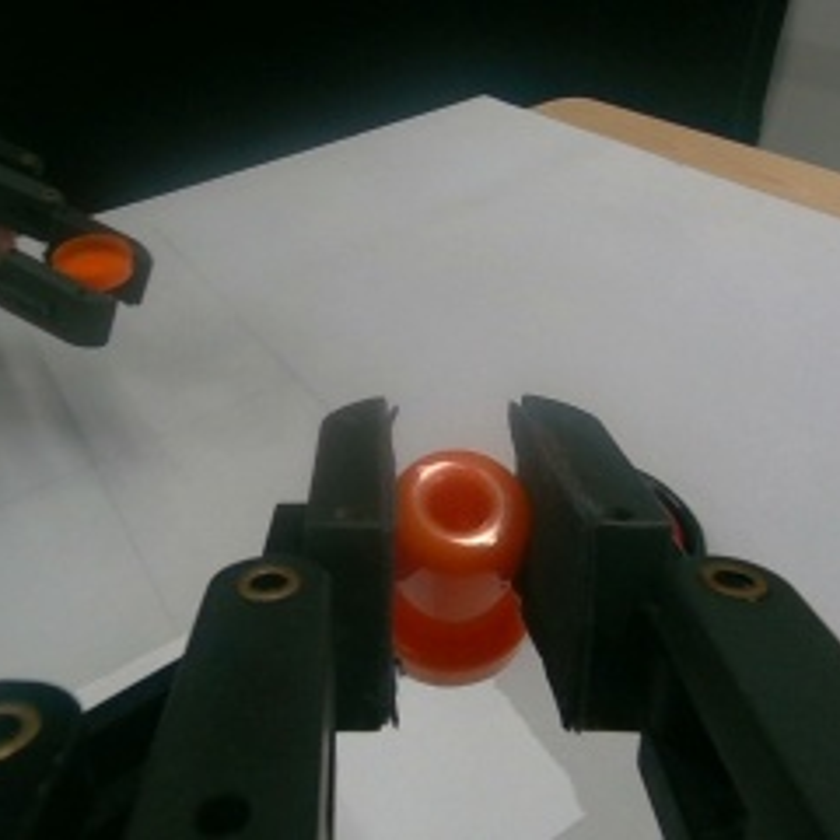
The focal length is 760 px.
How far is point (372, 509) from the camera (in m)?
0.077
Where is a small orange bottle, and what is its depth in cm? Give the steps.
Pixel: (463, 526)
Opposite edges: (458, 684), (465, 454)
Apparent span = √((465 - 458)² + (684 - 454)²) = 230 px
Actual span ≈ 3.0 cm
Distance = focal length × actual span / apparent span = 760 × 3.0 / 230 = 9.9 cm
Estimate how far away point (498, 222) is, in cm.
43.4
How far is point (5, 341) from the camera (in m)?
0.382
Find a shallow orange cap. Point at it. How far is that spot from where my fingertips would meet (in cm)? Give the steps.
Where the fingertips would meet: pixel (446, 477), depth ≈ 11.2 cm
Shallow orange cap: pixel (92, 257), depth ≈ 26.1 cm
Forward = object depth - fingertip depth = 26.1 - 11.2 = 14.9 cm
Right of the fingertips ≈ -11.0 cm
Down from the fingertips ≈ -6.5 cm
Total distance = √(forward² + right² + down²) = √(14.9² + (-11.0)² + (-6.5)²) = 19.6 cm
